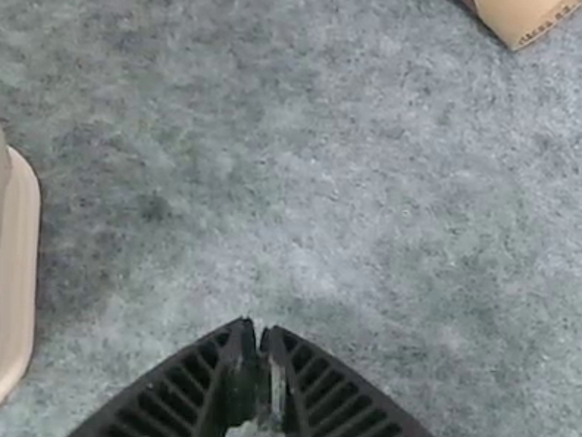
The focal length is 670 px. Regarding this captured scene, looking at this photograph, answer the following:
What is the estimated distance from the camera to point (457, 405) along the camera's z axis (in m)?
0.177

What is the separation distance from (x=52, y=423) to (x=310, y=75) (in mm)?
123

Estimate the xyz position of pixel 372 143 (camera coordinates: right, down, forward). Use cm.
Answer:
(2.5, -2.3, 20.3)

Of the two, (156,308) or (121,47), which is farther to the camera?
(121,47)

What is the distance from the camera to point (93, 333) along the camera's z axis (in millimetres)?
166

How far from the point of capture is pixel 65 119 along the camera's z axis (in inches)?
7.38

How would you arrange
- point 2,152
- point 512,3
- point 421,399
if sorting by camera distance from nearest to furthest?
point 2,152 → point 421,399 → point 512,3

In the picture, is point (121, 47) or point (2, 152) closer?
point (2, 152)

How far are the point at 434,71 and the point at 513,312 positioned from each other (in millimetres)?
82

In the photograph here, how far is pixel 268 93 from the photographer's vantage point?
203 millimetres

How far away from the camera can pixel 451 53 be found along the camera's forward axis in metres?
0.224

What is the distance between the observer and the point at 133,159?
186mm

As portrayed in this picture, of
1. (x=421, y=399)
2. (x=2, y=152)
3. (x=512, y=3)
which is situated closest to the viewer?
(x=2, y=152)

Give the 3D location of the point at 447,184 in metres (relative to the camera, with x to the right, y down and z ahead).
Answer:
(0.048, -0.010, 0.203)

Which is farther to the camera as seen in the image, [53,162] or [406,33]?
[406,33]

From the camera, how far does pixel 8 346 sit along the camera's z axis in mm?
157

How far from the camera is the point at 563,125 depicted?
0.726 ft

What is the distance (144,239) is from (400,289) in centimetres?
7.2

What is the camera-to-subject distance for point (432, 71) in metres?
0.219

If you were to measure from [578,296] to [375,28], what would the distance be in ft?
0.346

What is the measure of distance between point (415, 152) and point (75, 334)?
0.111 metres

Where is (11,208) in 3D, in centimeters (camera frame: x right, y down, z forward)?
(-7.1, -0.3, 16.9)

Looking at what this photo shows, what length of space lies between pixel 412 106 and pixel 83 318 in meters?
0.118
